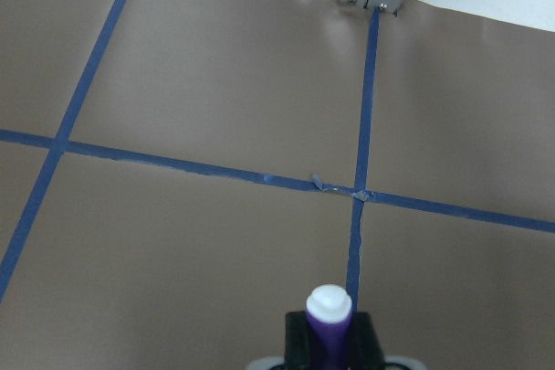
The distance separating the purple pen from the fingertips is 2.9 cm.
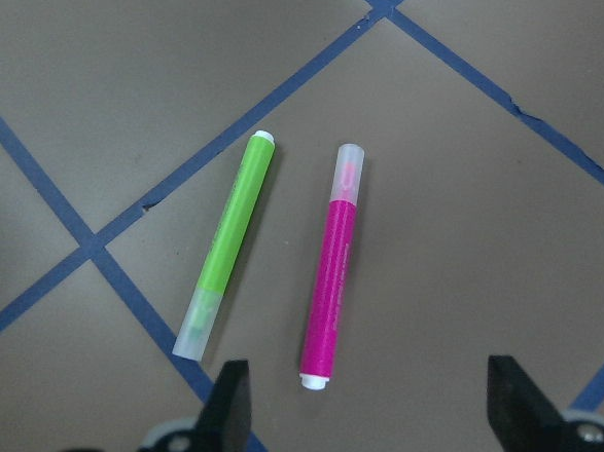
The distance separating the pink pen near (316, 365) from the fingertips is 8.0 cm.
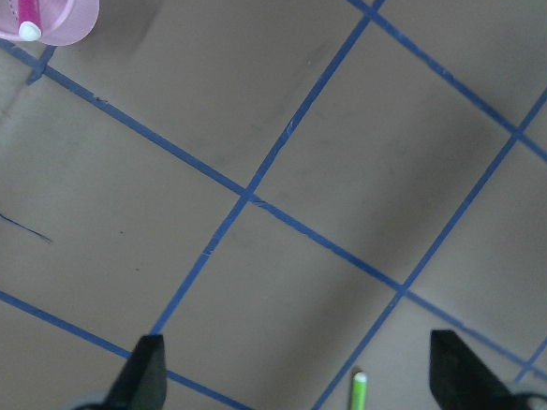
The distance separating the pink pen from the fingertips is 29.7 cm.
